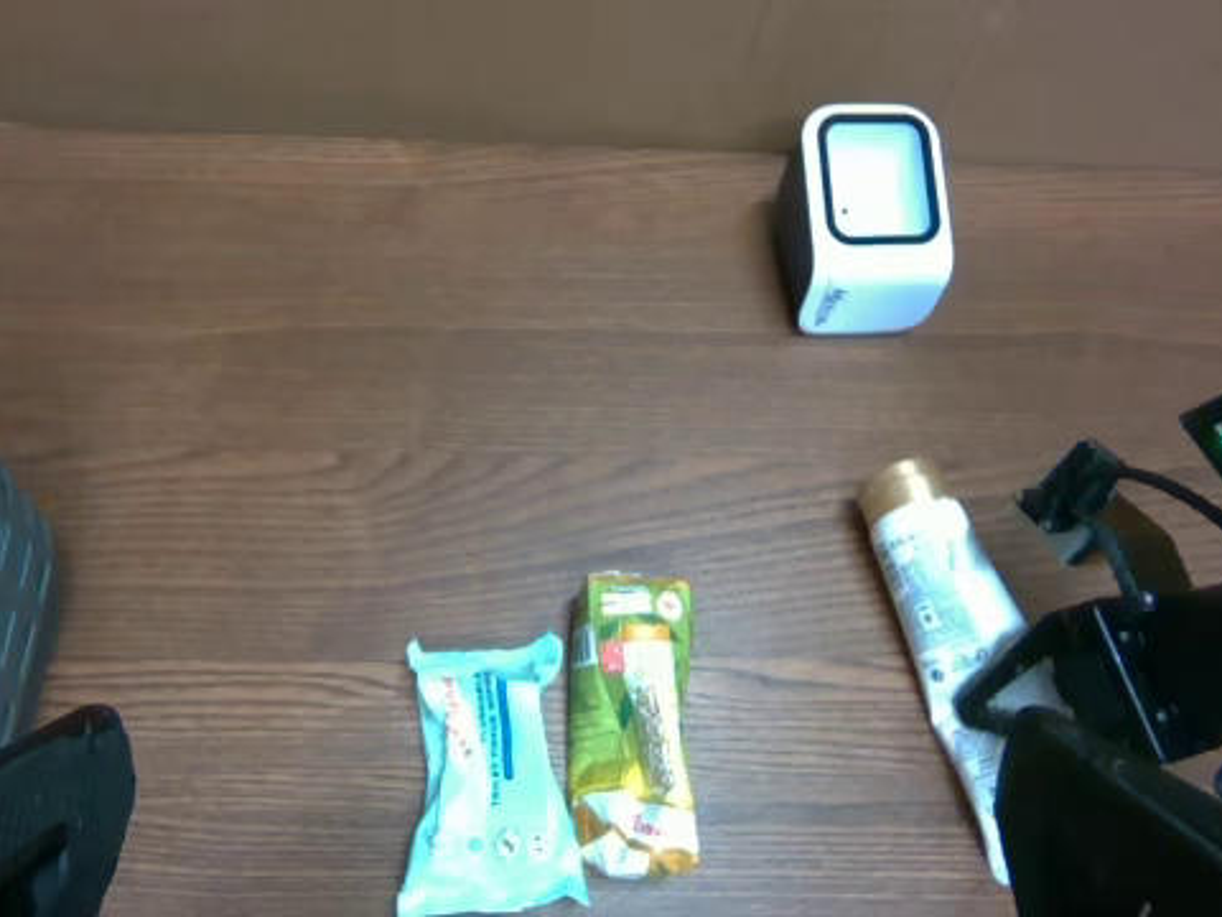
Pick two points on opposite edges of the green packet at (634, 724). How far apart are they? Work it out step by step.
Physical size ≈ 5.3 cm
Opposite edges: (570, 726), (679, 724)
Size in pixels = √((679 - 570)² + (726 - 724)²) = 109 px
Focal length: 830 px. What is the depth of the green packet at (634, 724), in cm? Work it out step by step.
Distance from the camera = focal length · physical size / size in pixels = 830 · 5.3 / 109 = 40.4 cm
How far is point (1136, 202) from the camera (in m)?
0.607
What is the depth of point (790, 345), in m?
0.531
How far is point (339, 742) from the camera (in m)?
0.409
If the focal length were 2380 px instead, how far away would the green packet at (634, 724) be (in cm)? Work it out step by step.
Distance from the camera = focal length · physical size / size in pixels = 2380 · 5.3 / 109 = 115.7 cm
